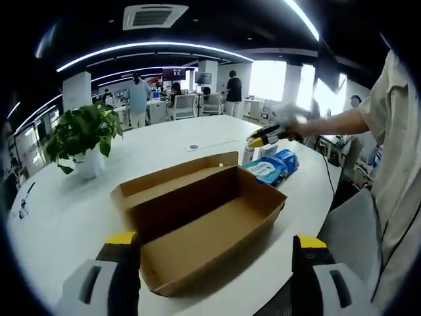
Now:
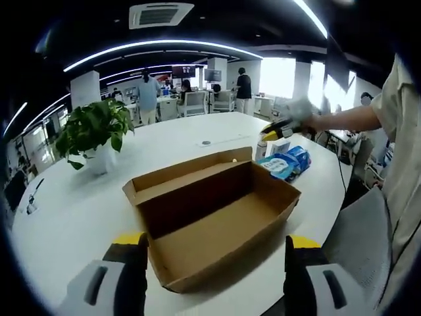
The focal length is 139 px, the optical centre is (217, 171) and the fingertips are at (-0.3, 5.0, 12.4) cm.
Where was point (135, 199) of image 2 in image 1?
[124, 204]
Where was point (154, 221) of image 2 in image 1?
[143, 226]
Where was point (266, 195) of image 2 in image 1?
[252, 199]
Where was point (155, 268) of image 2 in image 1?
[143, 272]
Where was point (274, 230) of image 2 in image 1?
[260, 235]
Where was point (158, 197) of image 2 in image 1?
[147, 202]
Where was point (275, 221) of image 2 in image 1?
[260, 225]
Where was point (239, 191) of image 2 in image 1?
[225, 196]
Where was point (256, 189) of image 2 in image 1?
[242, 194]
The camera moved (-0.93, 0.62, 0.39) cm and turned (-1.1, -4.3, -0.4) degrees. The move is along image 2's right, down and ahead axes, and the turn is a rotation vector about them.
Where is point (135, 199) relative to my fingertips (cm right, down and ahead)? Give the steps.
In image 1: (124, 204)
Lens distortion: too large to triangulate
Depth by eye ≈ 24.4 cm
Right of the camera ≈ -16.5 cm
Down from the camera ≈ 5.8 cm
From the fingertips = (right, down, depth) - fingertips = (-16.5, 5.8, 24.4) - (-0.3, 5.0, 12.4) = (-16.2, 0.8, 12.0) cm
Between the fingers? no
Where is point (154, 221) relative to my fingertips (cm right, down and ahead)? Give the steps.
In image 1: (143, 226)
Lens distortion: too large to triangulate
Depth by eye ≈ 24.3 cm
Right of the camera ≈ -12.3 cm
Down from the camera ≈ 9.9 cm
From the fingertips = (right, down, depth) - fingertips = (-12.3, 9.9, 24.3) - (-0.3, 5.0, 12.4) = (-12.0, 4.9, 11.9) cm
Between the fingers? no
